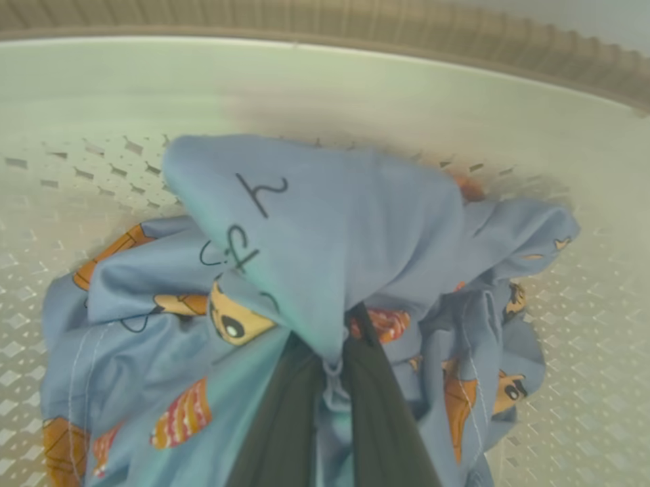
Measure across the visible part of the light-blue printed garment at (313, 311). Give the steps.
Physical size ≈ 22.5 cm
Edge pixels: (42, 311), (523, 311)
Size in the image = 523 - 42 = 481 px
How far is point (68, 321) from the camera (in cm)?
14.5
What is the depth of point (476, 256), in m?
0.112
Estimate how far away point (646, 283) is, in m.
0.111
